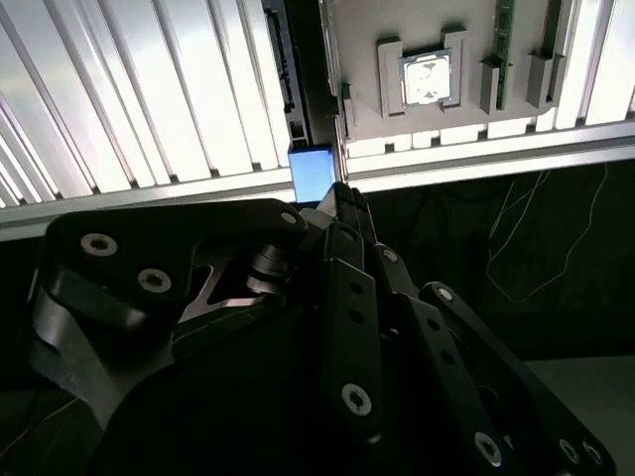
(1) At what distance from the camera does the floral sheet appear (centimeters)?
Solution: I can't see the floral sheet here.
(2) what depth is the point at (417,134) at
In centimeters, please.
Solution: 33.2 cm
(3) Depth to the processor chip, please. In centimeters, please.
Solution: 28.9 cm
